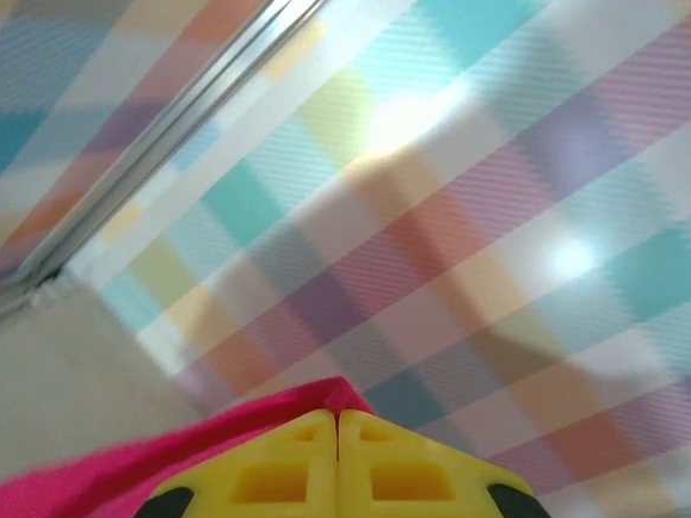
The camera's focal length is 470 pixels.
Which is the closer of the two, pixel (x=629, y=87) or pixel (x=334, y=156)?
pixel (x=629, y=87)
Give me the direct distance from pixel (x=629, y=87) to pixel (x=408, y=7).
23.5 cm
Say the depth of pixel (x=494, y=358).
60.0 cm
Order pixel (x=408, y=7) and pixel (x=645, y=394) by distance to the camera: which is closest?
pixel (x=408, y=7)
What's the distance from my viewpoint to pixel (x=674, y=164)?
47.9 cm
